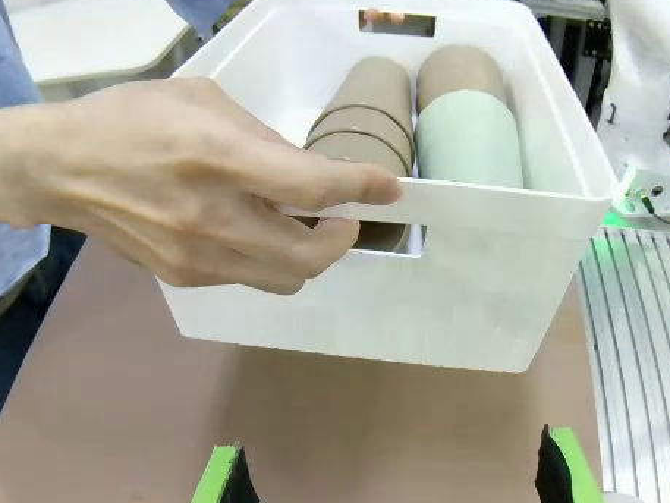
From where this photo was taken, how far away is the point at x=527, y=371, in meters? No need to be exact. 0.48 m or so.
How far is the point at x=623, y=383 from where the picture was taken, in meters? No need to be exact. The point at x=623, y=383 sits about 0.61 m away.
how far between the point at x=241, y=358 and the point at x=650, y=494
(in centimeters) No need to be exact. I get 50 cm.
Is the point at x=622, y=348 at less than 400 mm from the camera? no
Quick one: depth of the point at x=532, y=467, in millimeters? I'd estimate 417 mm.
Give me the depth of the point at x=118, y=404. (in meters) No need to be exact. The point at x=118, y=404 sits about 0.48 m away.
